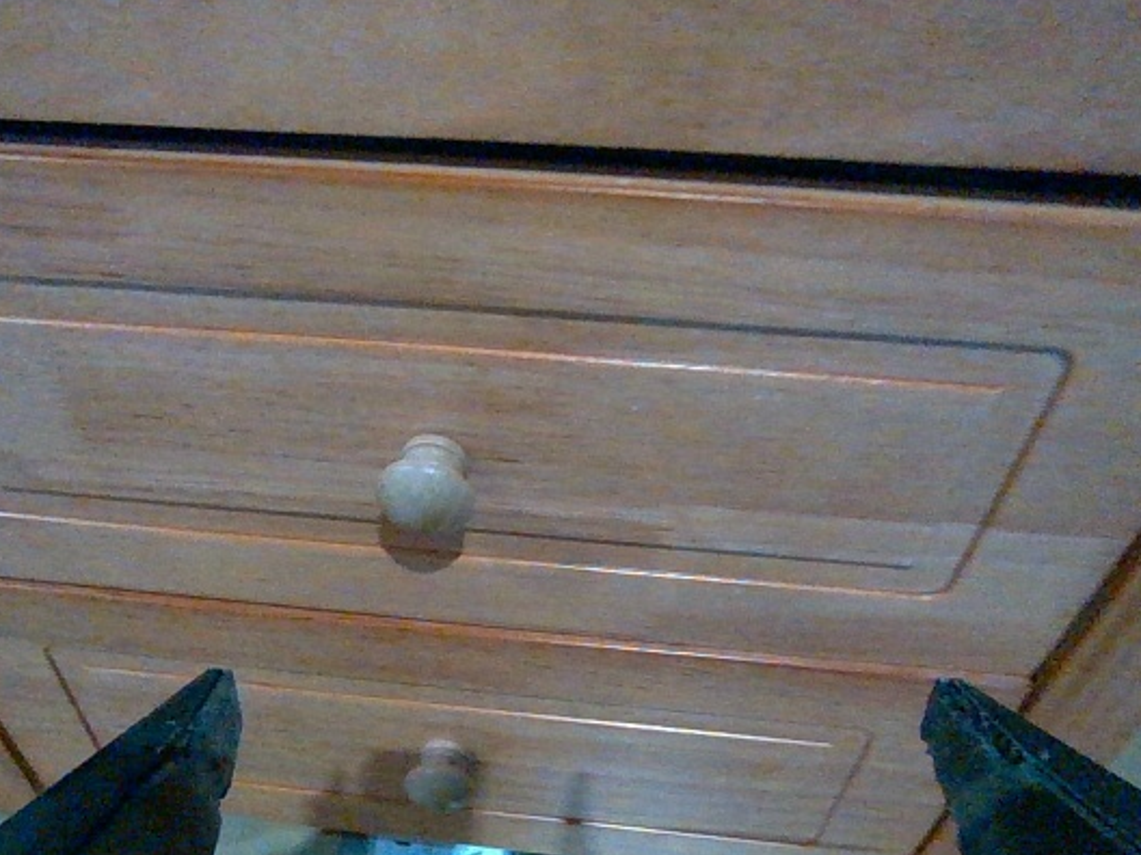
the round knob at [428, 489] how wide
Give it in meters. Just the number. 0.023
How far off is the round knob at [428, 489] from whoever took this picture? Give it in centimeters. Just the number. 21.1
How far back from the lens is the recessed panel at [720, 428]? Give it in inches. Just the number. 8.3
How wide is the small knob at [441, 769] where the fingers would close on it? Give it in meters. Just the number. 0.023
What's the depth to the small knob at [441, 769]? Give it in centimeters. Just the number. 30.8
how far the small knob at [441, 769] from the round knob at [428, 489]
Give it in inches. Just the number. 5.4
